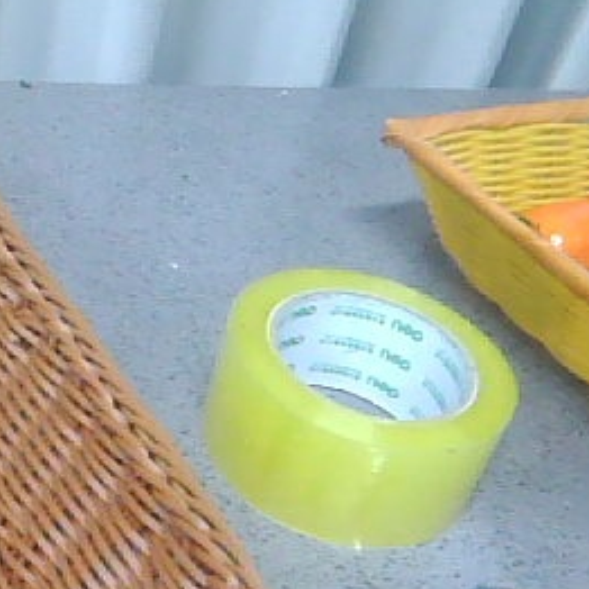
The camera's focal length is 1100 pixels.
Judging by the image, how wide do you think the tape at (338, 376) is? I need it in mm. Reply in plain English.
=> The breadth of the tape at (338, 376) is about 102 mm.
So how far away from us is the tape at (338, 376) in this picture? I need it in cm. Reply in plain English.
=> The estimated depth of the tape at (338, 376) from the camera is 46.2 cm.
